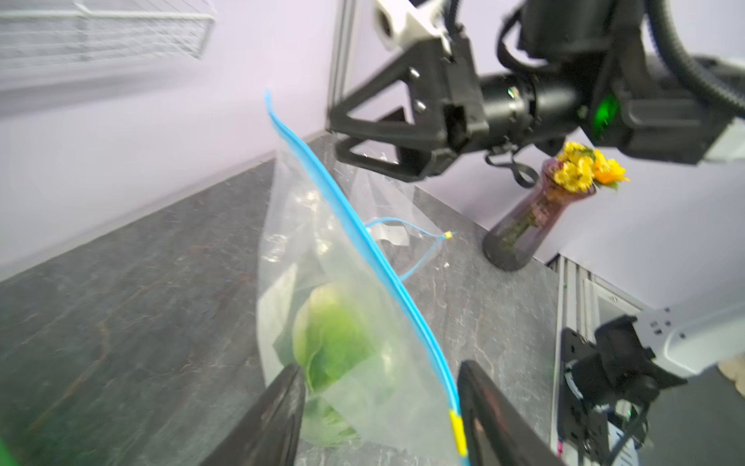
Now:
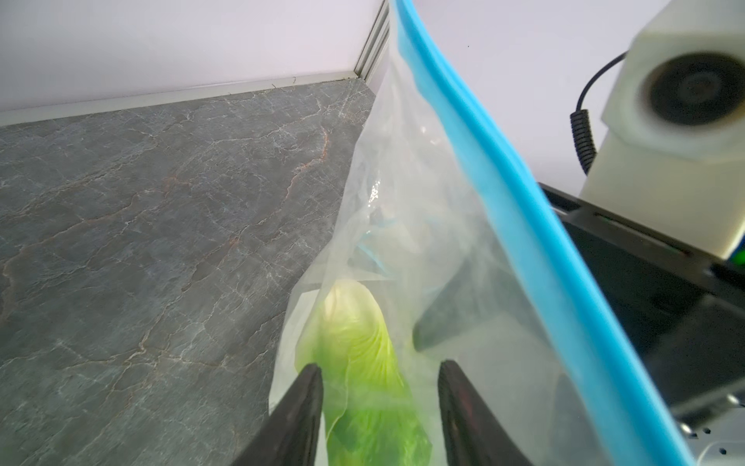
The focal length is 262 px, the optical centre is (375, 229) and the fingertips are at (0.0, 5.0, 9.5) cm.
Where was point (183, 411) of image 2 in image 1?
[223, 398]
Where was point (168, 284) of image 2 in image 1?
[202, 316]
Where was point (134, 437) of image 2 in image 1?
[192, 418]
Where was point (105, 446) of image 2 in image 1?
[175, 426]
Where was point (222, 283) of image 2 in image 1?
[239, 309]
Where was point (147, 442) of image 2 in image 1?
[201, 420]
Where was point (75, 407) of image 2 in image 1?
[153, 403]
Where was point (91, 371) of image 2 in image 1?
[160, 380]
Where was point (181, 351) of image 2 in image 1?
[216, 359]
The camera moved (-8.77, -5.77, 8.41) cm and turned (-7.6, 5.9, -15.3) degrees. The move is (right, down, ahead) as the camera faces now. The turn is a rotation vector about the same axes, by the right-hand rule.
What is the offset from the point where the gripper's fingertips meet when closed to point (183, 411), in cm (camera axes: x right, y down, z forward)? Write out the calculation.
Match in image 1: (223, 398)
Lens distortion: small
Without the rotation = (223, 398) rotated by (7.6, -5.9, 15.3) degrees = (160, 315)
Disparity in y = 315 - 411 = -96 px
Pixels from centre = 315 - 229 = 86 px
Depth = (focal length * move down - pixels from centre * move ahead) / disparity = (262 * (-5.77) - 86 * 8.41) / (-96) = (-1511.74 - 723.26) / (-96) = -2235 / (-96) = 23.3 cm
Right of the camera ~ -17.2 cm
Down from the camera ~ 15.2 cm
Offset = (right, down, depth) - fingertips = (-17.2, 15.2, 23.3) - (0.0, 5.0, 9.5) = (-17.2, 10.2, 13.8) cm
Would the fingertips close on that exact spot? no
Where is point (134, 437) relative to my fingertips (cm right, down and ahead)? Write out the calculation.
Match in image 1: (192, 418)
Lens distortion: small
Without the rotation = (192, 418) rotated by (7.6, -5.9, 15.3) degrees = (123, 326)
Disparity in y = 326 - 437 = -111 px
Pixels from centre = 326 - 229 = 97 px
Depth = (focal length * move down - pixels from centre * move ahead) / disparity = (262 * (-5.77) - 97 * 8.41) / (-111) = (-1511.74 - 815.77) / (-111) = -2327.51 / (-111) = 21.0 cm
Right of the camera ~ -19.5 cm
Down from the camera ~ 15.7 cm
Offset = (right, down, depth) - fingertips = (-19.5, 15.7, 21.0) - (0.0, 5.0, 9.5) = (-19.5, 10.7, 11.5) cm
Would the fingertips close on that exact spot? no
